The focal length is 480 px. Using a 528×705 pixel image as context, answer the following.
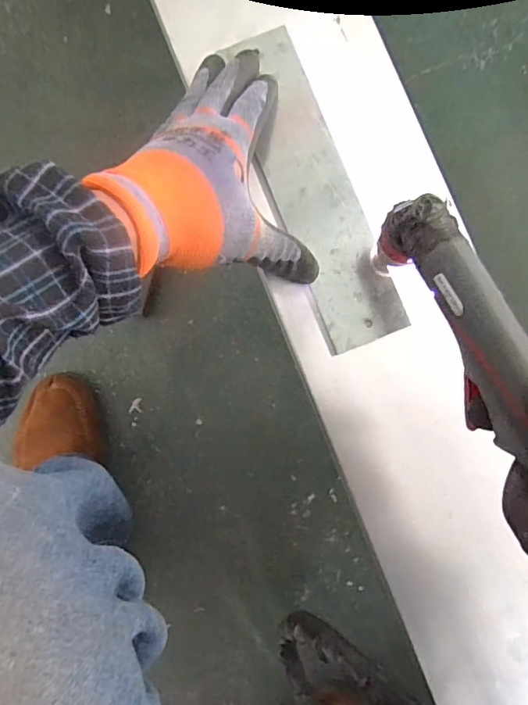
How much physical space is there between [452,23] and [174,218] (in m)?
0.549

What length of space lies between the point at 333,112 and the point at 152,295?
0.311 meters

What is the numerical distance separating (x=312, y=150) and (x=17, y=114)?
46.0cm

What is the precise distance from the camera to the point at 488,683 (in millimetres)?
326

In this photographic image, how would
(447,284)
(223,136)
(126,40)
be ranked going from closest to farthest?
1. (447,284)
2. (223,136)
3. (126,40)

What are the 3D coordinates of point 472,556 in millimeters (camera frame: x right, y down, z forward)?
(146, 142, 334)

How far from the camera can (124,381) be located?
1.927ft

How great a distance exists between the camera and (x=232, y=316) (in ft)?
1.913

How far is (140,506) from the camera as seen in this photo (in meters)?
0.575

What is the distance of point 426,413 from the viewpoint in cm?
34.0

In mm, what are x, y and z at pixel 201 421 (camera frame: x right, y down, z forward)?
(-75, 84, 580)

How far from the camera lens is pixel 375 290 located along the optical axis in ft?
1.139

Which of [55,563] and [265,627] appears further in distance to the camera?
[265,627]

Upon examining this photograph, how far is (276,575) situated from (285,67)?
0.522 metres

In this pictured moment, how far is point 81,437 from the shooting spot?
1.782ft

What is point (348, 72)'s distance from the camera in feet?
1.186

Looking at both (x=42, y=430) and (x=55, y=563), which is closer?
(x=55, y=563)

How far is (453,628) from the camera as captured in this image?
1.087ft

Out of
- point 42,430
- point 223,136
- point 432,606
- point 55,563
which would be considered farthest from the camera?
point 42,430

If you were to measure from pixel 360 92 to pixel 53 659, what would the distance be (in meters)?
0.383

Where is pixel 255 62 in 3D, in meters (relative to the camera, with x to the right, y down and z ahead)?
(-0.007, -0.214, 0.353)

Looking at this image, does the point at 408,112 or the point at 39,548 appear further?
the point at 408,112

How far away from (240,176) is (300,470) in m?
0.381
